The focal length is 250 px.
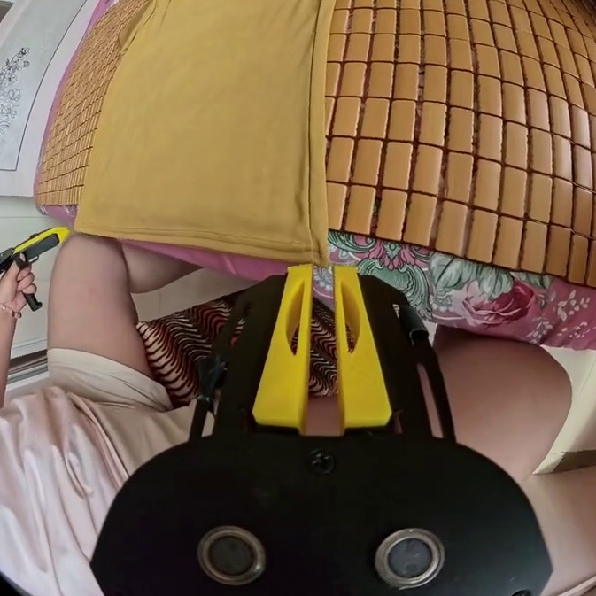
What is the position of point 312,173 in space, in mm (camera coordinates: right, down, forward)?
(9, -87, 159)

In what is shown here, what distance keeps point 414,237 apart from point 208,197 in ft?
0.568

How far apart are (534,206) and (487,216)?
0.123ft

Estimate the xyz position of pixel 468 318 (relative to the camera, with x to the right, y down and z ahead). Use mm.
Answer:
(125, 18, 156)

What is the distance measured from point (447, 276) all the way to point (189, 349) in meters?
0.305

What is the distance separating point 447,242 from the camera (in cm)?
13.8

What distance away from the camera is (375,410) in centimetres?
6.1

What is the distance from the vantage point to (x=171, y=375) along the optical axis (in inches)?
11.13

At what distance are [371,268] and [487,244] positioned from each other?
0.082 meters

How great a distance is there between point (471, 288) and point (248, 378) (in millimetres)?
151

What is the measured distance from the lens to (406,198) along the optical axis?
14.2cm

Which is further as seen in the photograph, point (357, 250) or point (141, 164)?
point (141, 164)

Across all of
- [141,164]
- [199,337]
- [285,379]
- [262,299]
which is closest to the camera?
[285,379]

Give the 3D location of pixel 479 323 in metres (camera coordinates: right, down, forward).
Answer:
(0.135, 0.023, 0.155)

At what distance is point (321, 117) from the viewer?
146 mm

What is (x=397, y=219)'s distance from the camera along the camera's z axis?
0.147 meters

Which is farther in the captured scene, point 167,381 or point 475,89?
point 167,381

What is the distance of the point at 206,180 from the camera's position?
0.198m

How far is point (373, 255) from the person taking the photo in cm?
16.3

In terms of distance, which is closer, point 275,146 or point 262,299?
point 262,299

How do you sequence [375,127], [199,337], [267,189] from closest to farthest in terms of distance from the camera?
1. [375,127]
2. [267,189]
3. [199,337]

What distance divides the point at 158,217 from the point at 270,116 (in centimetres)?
16.0

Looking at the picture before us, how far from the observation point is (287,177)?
0.551ft
